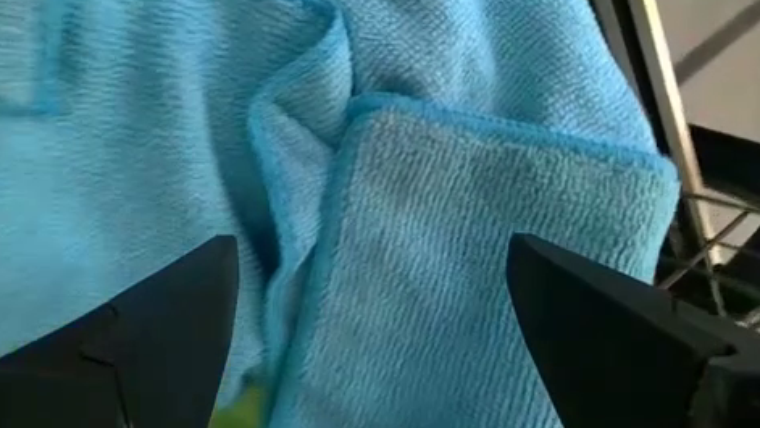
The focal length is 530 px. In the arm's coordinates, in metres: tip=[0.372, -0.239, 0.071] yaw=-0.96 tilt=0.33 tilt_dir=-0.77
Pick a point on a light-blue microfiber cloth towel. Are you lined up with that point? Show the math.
Light-blue microfiber cloth towel: pixel (279, 60)
Spot straight below the gripper: (337, 207)
Gap right in the image ≈ -0.011 m
Gap up in the image ≈ 0.037 m
Image right, in the arm's axes = (cos(yaw), sin(yaw)) = (cos(-0.96), sin(-0.96)) = (0.574, -0.819)
Image up, in the arm's axes = (-sin(yaw), cos(yaw)) = (0.819, 0.574)
Move = gap right × image right + gap up × image up = -0.011 × (0.574, -0.819) + 0.037 × (0.819, 0.574) = (0.024, 0.030) m
Target = tip + move = (0.372, -0.239) + (0.024, 0.030) = (0.396, -0.209) m
Distance to move = √(0.024² + 0.030²) = 0.038 m
Lined up (within 0.02 m)? 0.038 ≥ 0.02, so no
